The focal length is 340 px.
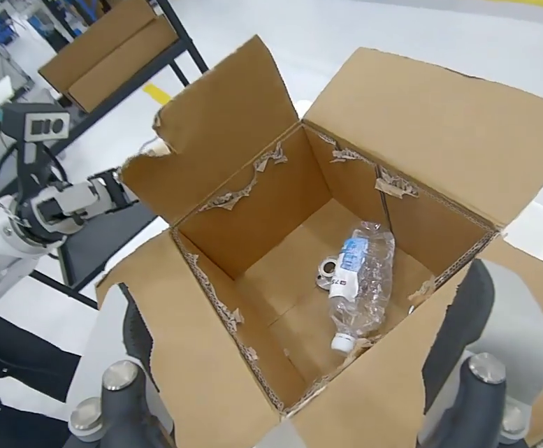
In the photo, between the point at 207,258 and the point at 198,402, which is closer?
the point at 198,402

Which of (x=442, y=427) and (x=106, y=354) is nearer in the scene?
(x=442, y=427)

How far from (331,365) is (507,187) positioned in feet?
0.943

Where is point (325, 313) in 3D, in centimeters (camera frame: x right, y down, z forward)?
(7.4, 12.8, 46.0)

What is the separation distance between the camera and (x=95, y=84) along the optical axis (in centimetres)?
85.9

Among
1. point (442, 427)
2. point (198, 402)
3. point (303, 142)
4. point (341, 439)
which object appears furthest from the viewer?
point (303, 142)

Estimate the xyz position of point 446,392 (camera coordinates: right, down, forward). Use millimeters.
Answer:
(39, 39, 70)

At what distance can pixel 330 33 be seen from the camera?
2.211 m

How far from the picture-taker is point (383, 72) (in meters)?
0.413

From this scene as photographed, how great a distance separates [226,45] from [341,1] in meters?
0.915

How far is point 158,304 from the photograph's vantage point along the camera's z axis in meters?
0.378

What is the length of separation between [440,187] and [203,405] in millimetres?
287

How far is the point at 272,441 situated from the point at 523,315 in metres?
0.411

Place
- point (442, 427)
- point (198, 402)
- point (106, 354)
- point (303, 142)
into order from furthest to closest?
point (303, 142) > point (198, 402) > point (106, 354) > point (442, 427)

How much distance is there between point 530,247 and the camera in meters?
0.379

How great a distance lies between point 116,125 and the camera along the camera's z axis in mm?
2399

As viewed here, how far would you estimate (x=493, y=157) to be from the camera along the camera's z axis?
0.282 meters

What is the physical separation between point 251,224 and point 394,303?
9.28 inches

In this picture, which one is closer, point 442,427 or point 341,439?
point 442,427

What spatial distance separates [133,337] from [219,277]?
373mm

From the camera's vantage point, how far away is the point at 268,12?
9.258 feet

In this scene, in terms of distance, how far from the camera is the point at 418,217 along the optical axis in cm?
36.1

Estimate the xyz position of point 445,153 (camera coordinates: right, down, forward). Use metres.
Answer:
(0.169, -0.068, 0.314)
